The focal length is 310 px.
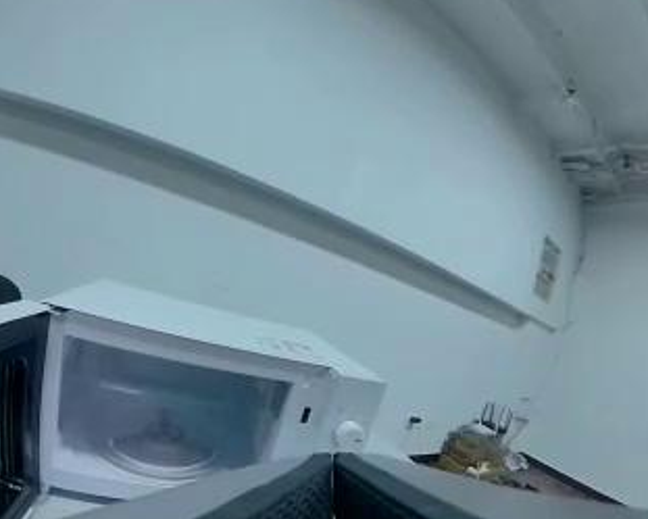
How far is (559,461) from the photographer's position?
7.539 ft

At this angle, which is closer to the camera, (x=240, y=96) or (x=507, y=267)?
(x=240, y=96)

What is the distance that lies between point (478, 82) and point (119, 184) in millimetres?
2299

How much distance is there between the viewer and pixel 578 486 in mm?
2044

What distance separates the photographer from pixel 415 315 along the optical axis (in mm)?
1981

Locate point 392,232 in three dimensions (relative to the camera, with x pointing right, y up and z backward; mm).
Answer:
(369, 150, -1677)

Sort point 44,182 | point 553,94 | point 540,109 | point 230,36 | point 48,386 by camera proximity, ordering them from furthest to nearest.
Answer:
point 540,109 > point 553,94 > point 230,36 > point 44,182 > point 48,386

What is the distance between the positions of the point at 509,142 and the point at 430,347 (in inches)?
65.98

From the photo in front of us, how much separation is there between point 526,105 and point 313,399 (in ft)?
9.236

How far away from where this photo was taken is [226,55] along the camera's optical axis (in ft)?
4.075

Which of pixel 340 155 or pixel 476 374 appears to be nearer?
pixel 340 155

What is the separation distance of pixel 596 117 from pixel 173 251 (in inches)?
131.14

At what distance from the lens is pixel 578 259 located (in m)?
2.882

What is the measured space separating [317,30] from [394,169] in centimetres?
82.0

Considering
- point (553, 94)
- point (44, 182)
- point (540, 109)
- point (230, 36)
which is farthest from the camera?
point (540, 109)

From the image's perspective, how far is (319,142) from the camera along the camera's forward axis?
4.801 feet

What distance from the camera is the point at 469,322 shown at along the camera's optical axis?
223.8 cm

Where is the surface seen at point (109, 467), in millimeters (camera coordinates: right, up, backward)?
(-284, -263, -308)

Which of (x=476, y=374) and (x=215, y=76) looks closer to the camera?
(x=215, y=76)

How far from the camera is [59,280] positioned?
1.097 m

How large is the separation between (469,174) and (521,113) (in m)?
0.988

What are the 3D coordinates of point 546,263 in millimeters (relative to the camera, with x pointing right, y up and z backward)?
(2043, 9, -2539)

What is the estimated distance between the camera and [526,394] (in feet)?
9.123
